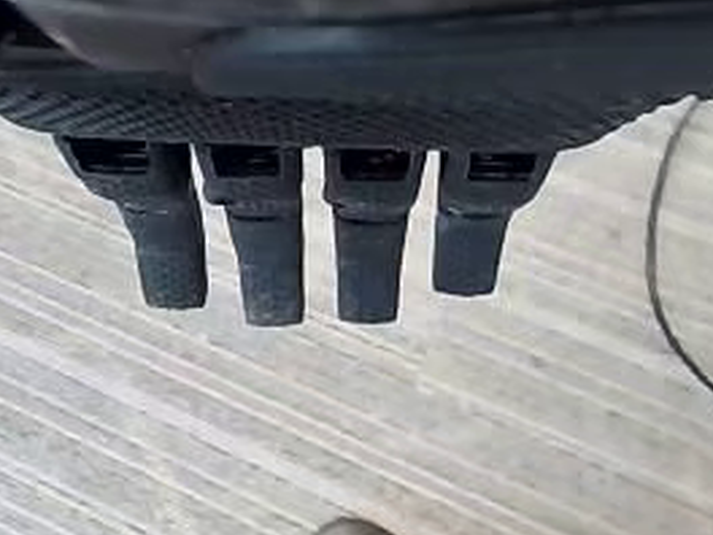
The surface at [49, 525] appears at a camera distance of 29.0 in.
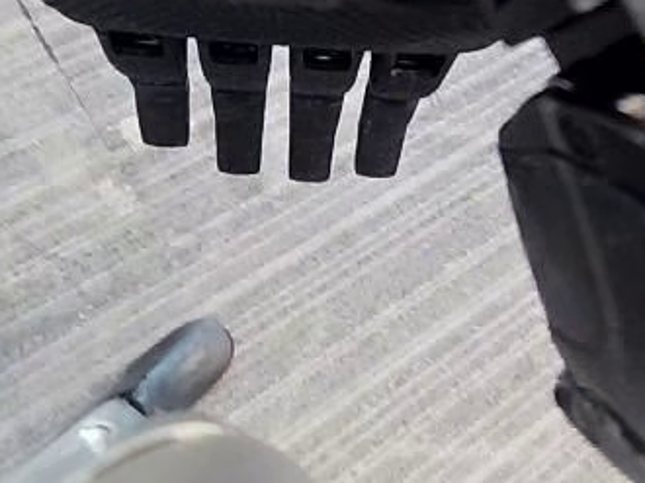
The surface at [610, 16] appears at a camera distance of 2.3 in.
